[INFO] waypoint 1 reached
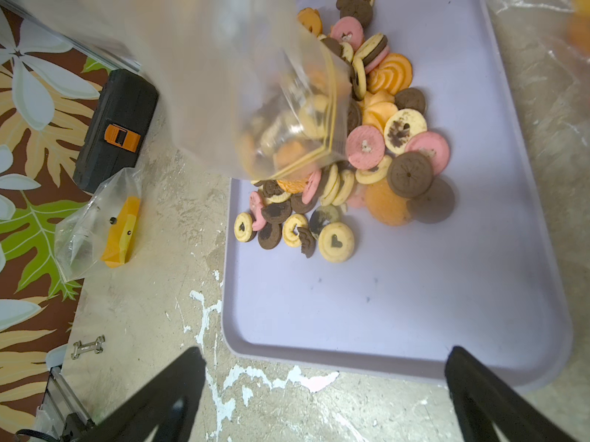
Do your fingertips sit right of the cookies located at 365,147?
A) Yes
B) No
B)
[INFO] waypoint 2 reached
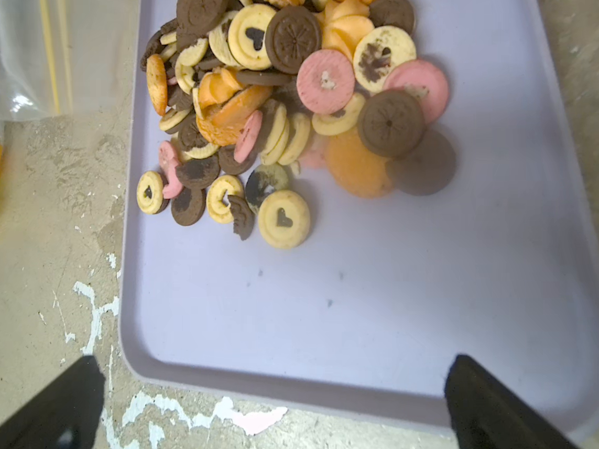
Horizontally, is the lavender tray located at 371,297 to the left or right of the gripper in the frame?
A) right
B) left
A)
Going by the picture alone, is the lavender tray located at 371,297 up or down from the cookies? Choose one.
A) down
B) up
A)
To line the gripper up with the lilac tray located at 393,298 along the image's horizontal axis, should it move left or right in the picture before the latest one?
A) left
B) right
B)
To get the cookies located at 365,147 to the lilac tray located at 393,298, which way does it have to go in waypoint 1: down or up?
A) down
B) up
A)
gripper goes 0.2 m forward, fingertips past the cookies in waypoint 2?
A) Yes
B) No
A)
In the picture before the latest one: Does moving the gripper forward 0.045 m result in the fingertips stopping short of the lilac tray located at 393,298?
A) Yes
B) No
A)
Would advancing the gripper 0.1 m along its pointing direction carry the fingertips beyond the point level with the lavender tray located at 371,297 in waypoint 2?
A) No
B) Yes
B)
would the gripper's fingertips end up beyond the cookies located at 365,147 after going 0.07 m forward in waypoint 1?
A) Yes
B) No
B)
